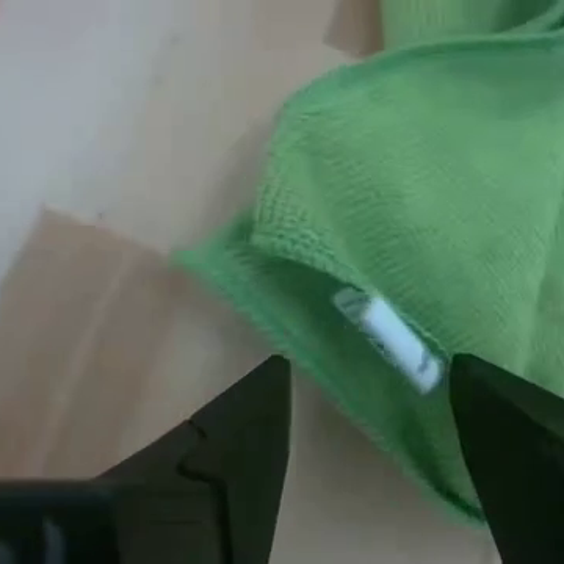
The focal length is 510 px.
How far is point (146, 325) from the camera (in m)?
0.12
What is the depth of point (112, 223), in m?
0.12
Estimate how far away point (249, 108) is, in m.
0.13
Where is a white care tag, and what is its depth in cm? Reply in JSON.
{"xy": [368, 310], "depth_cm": 10.5}
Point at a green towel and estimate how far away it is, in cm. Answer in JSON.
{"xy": [545, 174], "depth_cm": 13.5}
